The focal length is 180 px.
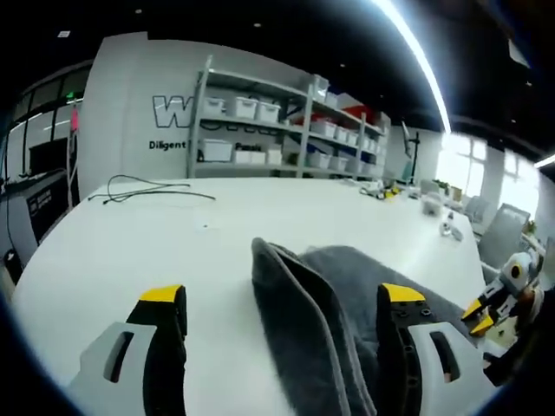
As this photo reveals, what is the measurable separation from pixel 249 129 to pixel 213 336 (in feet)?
10.529

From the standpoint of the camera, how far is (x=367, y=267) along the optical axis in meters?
0.304

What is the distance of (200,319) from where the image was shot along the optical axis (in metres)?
0.173

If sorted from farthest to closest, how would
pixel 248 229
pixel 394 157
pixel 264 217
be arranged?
pixel 394 157, pixel 264 217, pixel 248 229

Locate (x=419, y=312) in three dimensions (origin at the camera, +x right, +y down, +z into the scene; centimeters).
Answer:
(7.0, 5.3, 6.1)

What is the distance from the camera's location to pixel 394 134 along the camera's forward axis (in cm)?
495.5

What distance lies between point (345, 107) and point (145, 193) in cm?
474.6

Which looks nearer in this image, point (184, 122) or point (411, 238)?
point (411, 238)

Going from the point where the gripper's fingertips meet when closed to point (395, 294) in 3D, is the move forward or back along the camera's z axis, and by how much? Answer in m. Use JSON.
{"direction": "back", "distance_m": 0.043}

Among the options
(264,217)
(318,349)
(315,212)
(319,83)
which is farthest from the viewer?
(319,83)

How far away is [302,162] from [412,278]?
2710mm

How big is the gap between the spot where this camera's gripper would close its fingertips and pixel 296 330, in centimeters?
7.9

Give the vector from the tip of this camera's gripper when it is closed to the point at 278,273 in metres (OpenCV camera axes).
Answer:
(0.001, 0.015, 0.049)

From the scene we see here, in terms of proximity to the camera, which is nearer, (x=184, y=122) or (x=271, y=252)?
(x=271, y=252)

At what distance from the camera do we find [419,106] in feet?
10.389

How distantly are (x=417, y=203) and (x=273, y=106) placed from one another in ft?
6.937

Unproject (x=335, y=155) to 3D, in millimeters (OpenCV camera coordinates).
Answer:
(1359, -1290, 4320)

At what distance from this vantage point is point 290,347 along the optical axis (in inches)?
5.65

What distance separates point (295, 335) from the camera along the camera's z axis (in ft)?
0.491

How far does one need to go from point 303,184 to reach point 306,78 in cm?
279.4

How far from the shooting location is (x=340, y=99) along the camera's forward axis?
150.14 inches

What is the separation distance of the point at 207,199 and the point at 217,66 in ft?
9.385

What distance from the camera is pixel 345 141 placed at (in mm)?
3441

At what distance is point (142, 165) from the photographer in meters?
2.126

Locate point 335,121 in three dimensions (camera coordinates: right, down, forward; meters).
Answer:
(1.241, -1.947, 3.735)

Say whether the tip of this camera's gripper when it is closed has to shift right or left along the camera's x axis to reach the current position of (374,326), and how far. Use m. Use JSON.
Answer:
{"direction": "right", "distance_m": 0.118}
